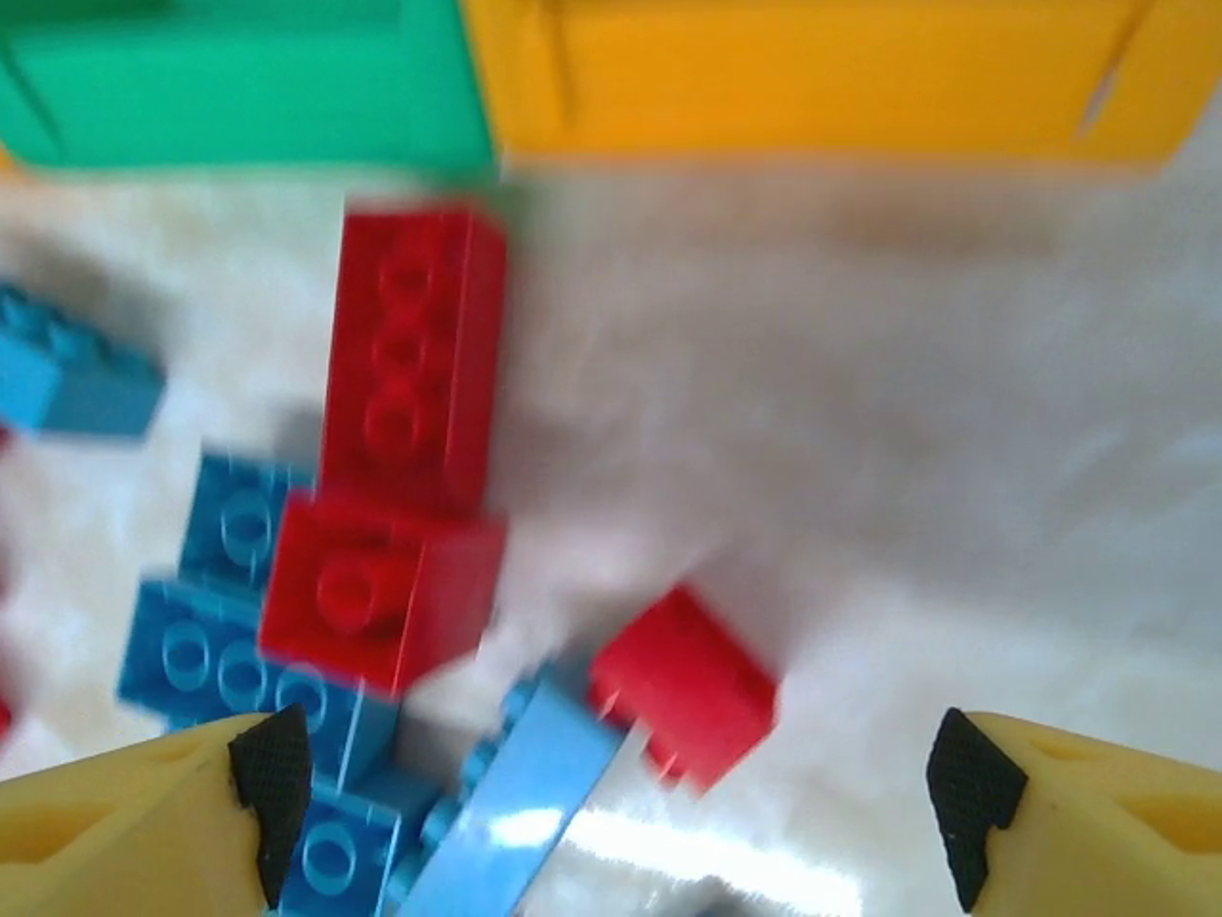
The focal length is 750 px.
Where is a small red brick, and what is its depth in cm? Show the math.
Position in the image: (682, 682)
Edges: (627, 627), (745, 755)
Size in pixels = sqrt((745 - 627)^2 + (755 - 627)^2) = 174 px
Actual size: about 3.2 cm
Depth = focal length * actual size / size in pixels = 750 * 3.2 / 174 = 13.8 cm
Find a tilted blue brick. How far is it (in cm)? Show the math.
Position in the image: (516, 784)
Edges: (473, 787), (561, 834)
Size in pixels = sqrt((561 - 473)^2 + (834 - 787)^2) = 100 px
Actual size: about 2.0 cm
Depth = focal length * actual size / size in pixels = 750 * 2.0 / 100 = 15.0 cm
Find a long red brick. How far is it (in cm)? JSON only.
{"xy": [411, 354], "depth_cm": 16.5}
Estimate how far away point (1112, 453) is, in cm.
15.0
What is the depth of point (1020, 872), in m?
0.074
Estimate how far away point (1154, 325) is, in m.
0.149
